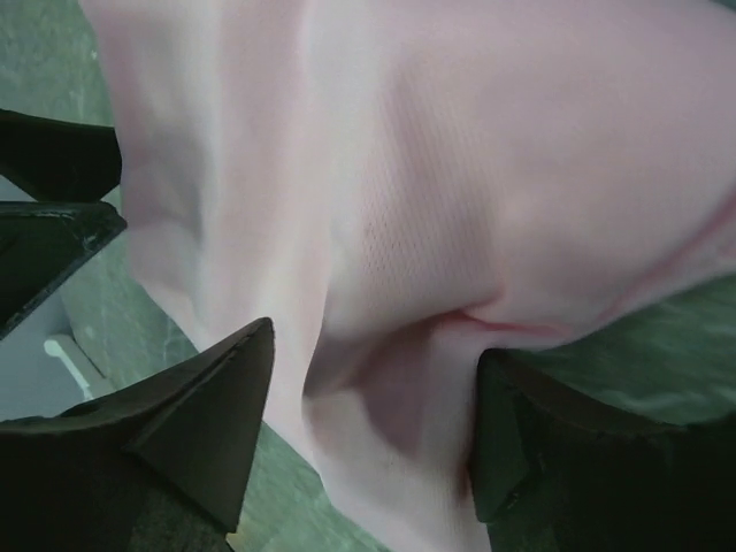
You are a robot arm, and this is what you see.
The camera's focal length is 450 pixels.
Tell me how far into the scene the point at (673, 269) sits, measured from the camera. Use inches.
3.9 inches.
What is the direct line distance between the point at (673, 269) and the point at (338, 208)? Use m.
My estimate is 0.083 meters.
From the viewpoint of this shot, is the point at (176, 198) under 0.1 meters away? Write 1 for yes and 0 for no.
0
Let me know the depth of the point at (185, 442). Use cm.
I'd estimate 8.4 centimeters.
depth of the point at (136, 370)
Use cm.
46.1 centimeters or so.
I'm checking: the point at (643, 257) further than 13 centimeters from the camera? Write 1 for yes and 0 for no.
0
